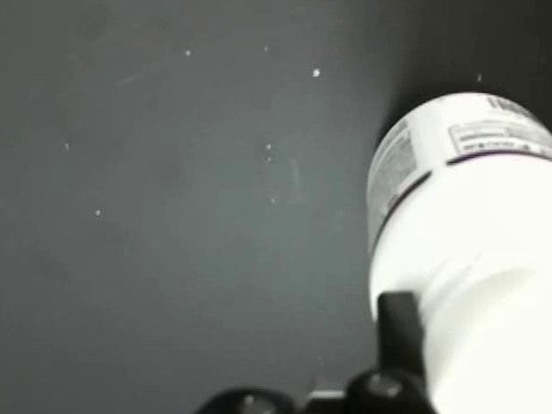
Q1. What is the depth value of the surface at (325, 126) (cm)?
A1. 24.4 cm, roughly.

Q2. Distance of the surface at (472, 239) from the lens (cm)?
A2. Around 15.8 cm.

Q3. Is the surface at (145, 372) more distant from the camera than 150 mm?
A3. Yes.

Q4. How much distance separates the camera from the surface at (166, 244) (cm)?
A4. Maybe 26.8 cm.

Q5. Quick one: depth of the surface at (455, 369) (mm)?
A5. About 154 mm.

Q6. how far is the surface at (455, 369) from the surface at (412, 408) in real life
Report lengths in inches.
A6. It's about 1.6 in.

